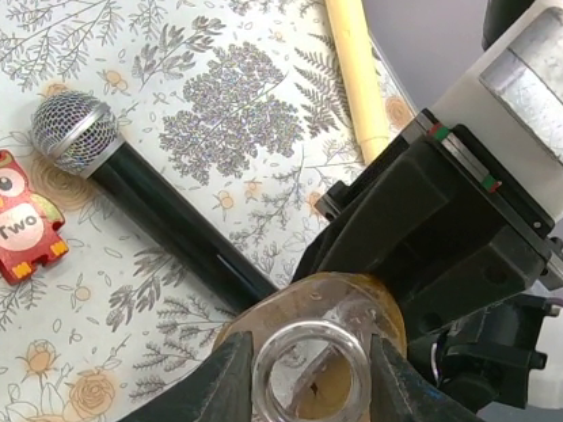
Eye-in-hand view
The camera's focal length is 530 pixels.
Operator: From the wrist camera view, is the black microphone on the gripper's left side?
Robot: Yes
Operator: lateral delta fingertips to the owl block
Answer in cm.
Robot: 17.8 centimetres to the left
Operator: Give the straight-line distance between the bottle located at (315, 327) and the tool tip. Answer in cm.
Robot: 0.6 centimetres
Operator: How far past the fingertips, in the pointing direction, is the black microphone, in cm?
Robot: 18.4 centimetres
